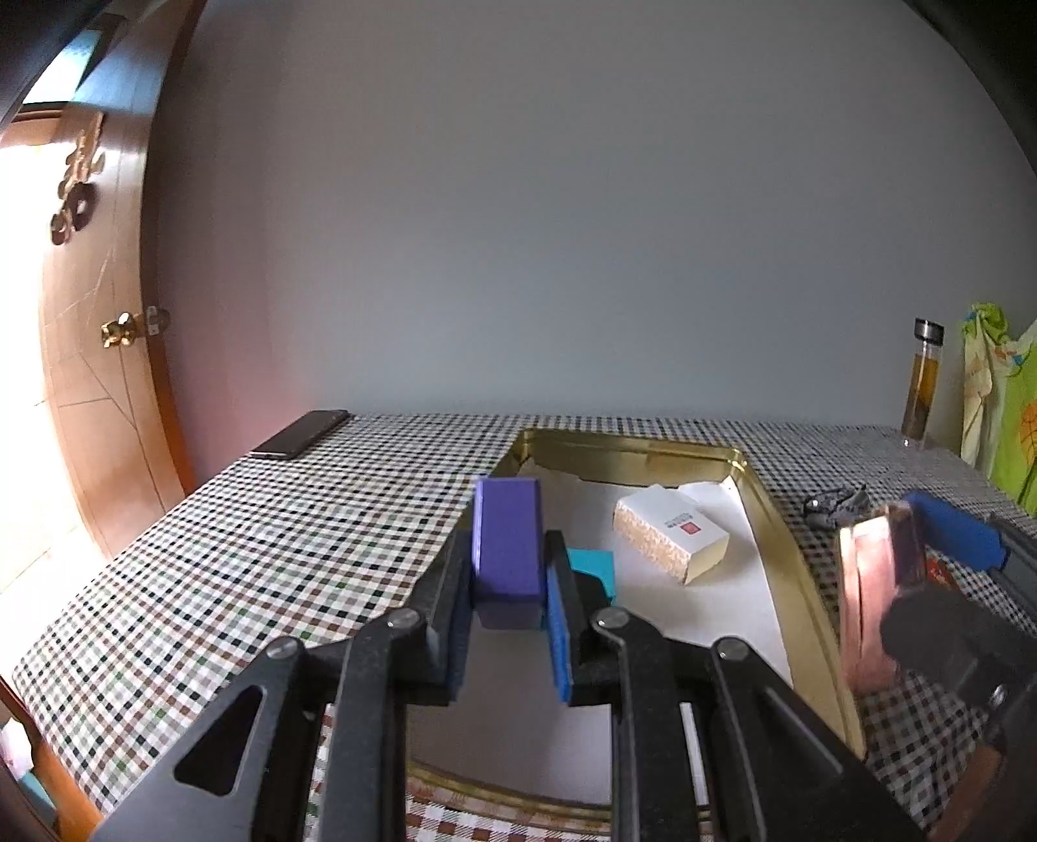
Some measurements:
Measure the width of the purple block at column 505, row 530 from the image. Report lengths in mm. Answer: 18 mm
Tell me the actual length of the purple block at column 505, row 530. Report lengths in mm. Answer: 43 mm
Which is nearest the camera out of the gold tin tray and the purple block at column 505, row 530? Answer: The purple block
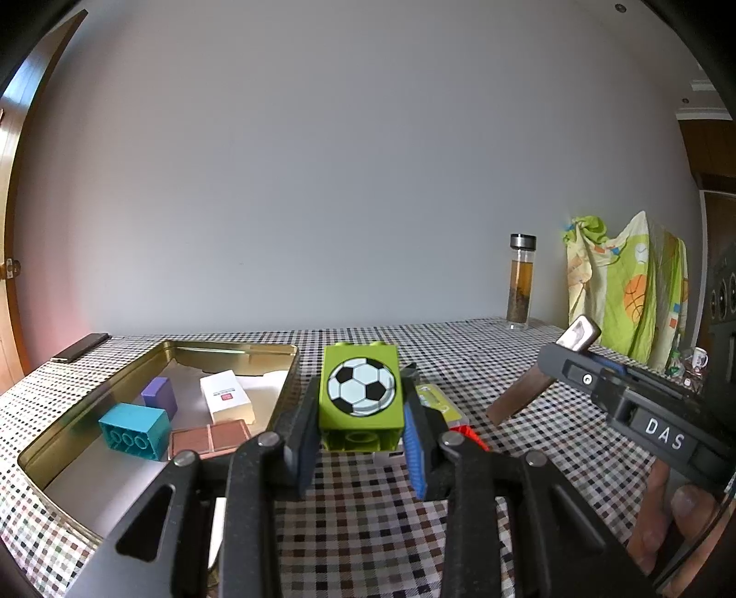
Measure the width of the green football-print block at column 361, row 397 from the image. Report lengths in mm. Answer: 31 mm
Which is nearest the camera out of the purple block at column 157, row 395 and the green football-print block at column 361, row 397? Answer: The green football-print block
